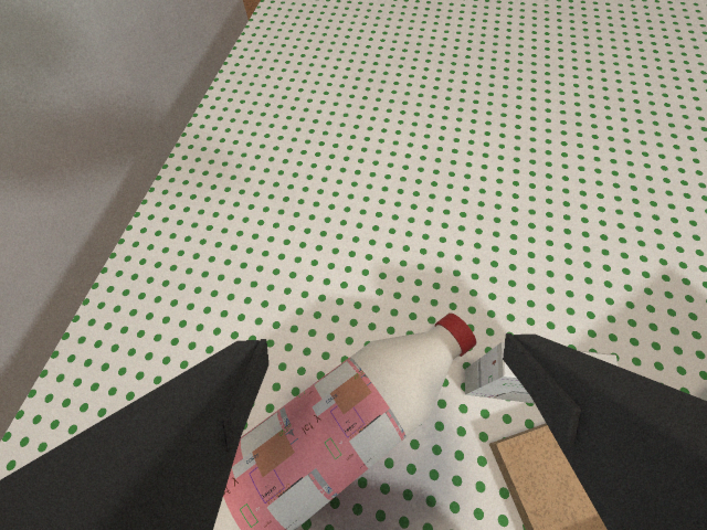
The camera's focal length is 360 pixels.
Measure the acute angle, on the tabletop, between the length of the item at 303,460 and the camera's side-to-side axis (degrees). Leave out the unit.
36
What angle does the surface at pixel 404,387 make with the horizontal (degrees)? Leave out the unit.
15
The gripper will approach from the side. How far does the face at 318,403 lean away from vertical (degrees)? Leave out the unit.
60
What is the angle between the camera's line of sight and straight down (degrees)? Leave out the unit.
26
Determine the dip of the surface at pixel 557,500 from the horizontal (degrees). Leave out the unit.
0
